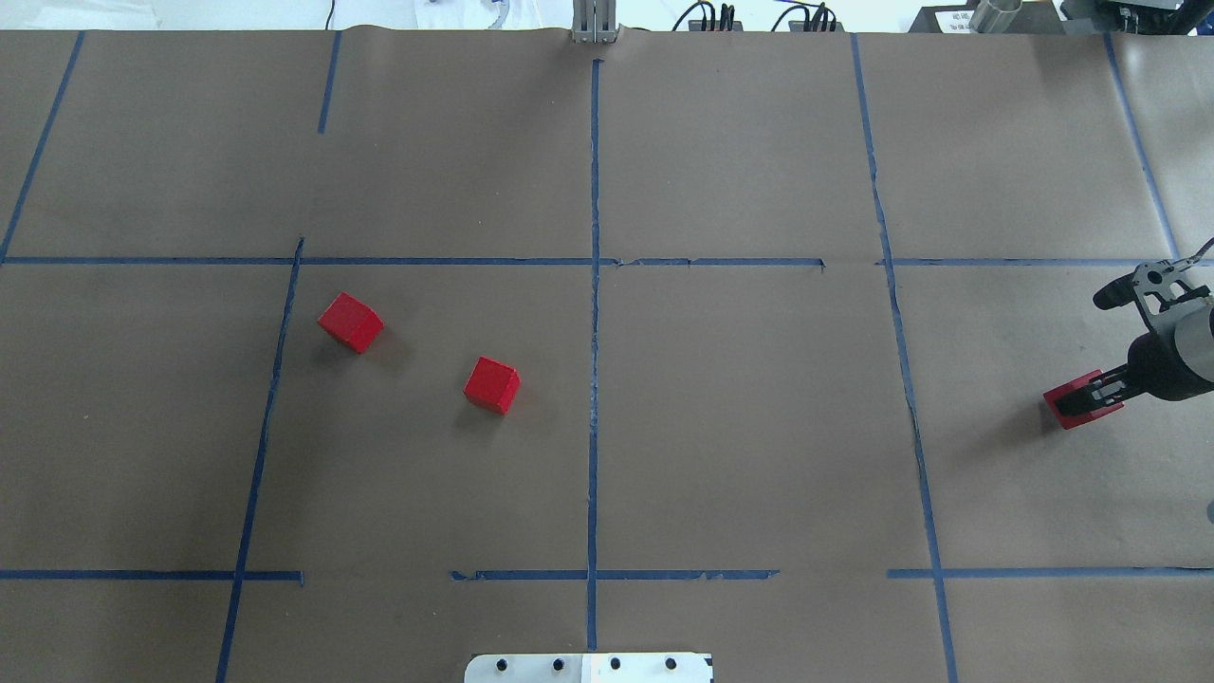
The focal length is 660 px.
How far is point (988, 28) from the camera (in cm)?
106.7
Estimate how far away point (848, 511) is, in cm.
78.7
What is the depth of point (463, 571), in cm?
75.8
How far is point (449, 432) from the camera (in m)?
0.818
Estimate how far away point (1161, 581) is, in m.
0.762
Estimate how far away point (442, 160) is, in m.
0.955
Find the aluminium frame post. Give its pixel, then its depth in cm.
(594, 22), 99.1 cm
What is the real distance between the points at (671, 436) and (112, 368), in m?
0.707
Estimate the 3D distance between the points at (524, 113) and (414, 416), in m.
0.476
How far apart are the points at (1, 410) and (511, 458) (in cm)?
63.6
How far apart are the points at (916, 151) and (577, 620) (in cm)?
79.8
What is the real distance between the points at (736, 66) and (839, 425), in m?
0.569
